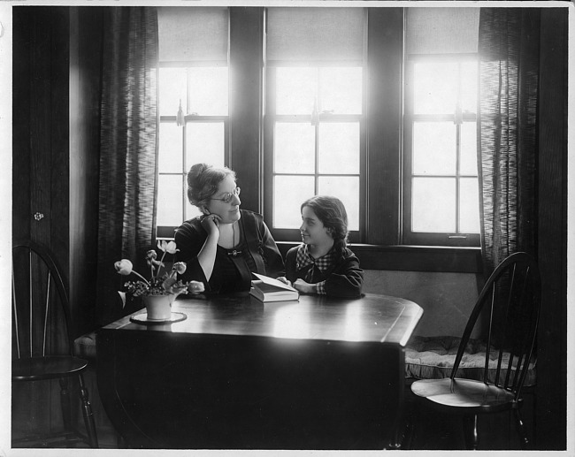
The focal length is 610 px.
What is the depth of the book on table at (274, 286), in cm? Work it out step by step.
Opposite edges: (250, 285), (298, 298)
Actual size ~ 21.9 cm
Apparent size = sqrt((298 - 250)**2 + (298 - 285)**2) = 50 px
Distance from the camera = focal length * actual size / apparent size = 610 * 21.9 / 50 = 267.2 cm
